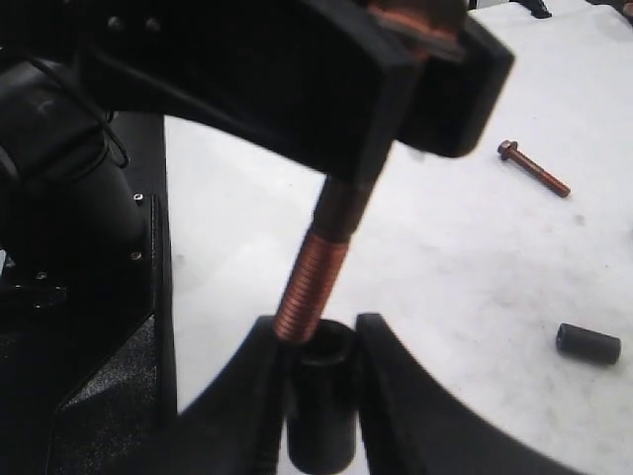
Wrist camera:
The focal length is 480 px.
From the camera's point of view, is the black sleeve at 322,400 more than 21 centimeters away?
nope

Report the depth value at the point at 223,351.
about 33.8 centimeters

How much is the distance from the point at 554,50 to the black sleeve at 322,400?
about 61.9 centimeters

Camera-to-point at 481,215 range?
about 41.3 centimeters

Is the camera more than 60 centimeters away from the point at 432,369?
nope

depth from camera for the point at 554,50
about 59.9 centimeters

